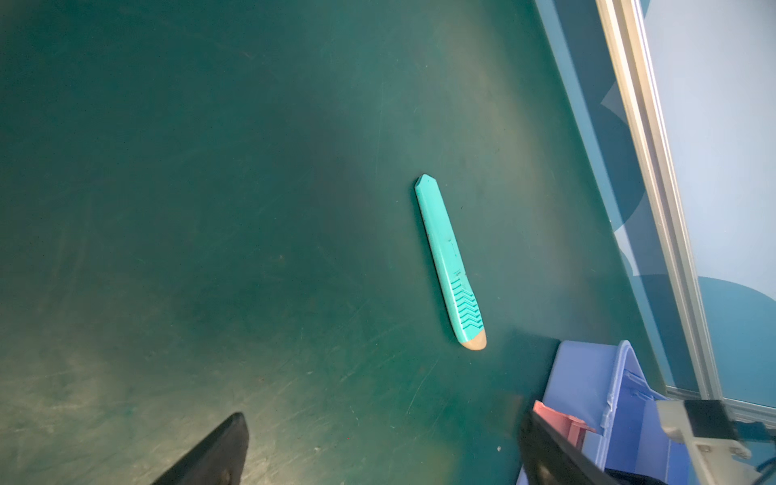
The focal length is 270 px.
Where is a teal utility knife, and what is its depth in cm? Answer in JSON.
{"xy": [454, 281], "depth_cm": 23.0}
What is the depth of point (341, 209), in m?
0.19
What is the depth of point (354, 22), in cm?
20.1
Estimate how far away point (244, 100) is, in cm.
15.7
